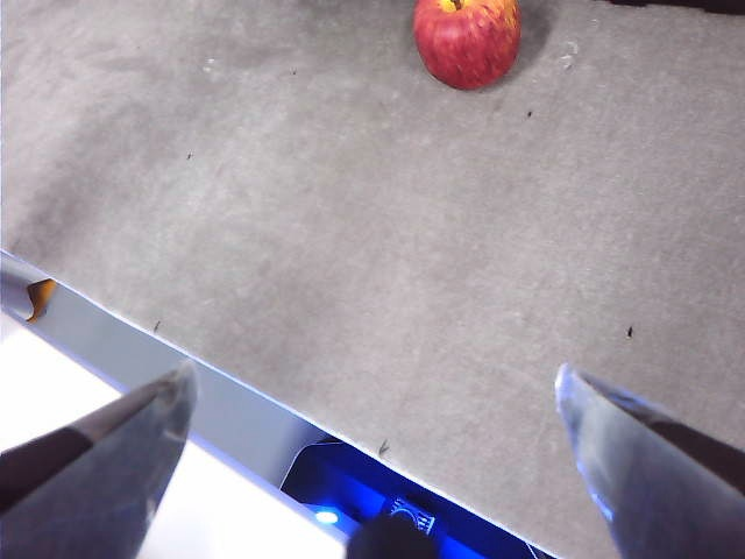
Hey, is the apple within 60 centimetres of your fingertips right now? Yes.
